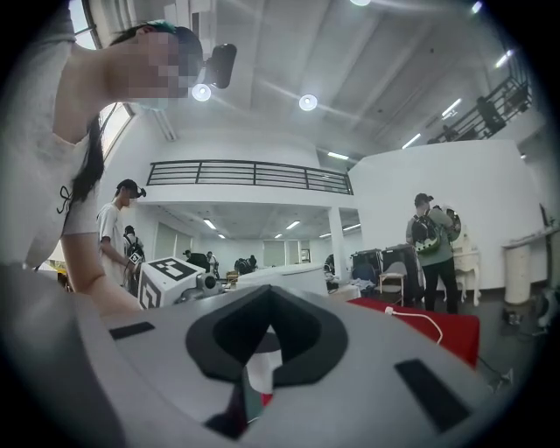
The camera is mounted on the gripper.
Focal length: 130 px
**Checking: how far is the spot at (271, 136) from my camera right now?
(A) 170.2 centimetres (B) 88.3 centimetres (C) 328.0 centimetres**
(C) 328.0 centimetres

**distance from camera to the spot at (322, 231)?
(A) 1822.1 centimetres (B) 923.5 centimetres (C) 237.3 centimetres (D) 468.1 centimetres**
(D) 468.1 centimetres

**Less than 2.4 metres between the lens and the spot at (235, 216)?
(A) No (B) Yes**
(A) No

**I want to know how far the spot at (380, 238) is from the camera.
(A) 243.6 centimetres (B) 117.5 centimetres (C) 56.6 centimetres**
(A) 243.6 centimetres

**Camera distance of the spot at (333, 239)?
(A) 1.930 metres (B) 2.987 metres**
(B) 2.987 metres

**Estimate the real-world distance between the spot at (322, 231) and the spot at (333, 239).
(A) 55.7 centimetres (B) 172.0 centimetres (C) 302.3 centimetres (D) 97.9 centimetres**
(B) 172.0 centimetres

